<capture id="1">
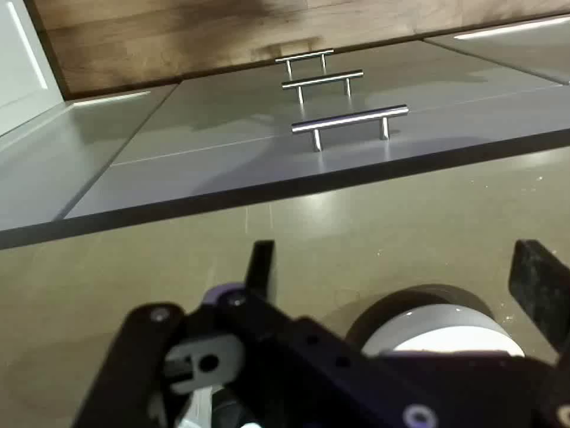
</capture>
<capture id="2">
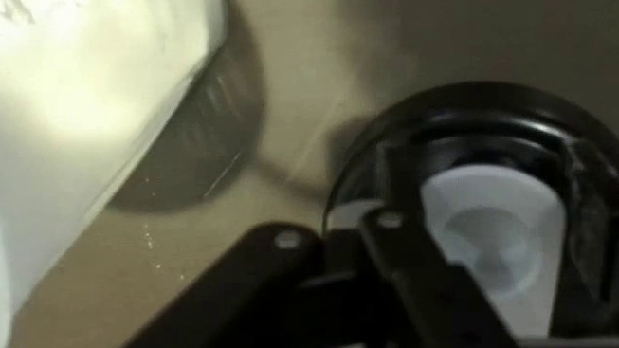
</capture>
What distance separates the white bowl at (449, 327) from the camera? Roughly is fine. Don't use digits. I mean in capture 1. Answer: thirty-six centimetres
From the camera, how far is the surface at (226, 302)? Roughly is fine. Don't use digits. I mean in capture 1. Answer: eleven centimetres
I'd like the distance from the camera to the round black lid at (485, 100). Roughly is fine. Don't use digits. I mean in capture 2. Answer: seventeen centimetres
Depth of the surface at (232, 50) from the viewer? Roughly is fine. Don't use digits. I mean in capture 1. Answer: one hundred twenty-three centimetres
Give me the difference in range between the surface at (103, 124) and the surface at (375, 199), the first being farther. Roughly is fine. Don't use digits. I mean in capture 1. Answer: thirty-nine centimetres
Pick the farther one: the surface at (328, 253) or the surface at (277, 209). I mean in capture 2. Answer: the surface at (277, 209)
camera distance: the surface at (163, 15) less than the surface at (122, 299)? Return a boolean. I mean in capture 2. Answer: true
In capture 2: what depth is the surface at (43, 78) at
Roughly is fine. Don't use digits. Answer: thirteen centimetres
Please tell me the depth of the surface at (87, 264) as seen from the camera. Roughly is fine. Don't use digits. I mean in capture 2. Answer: twenty-seven centimetres
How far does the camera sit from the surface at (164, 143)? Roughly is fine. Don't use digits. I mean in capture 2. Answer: twenty-four centimetres
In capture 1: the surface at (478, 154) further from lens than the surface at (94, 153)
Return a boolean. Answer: false
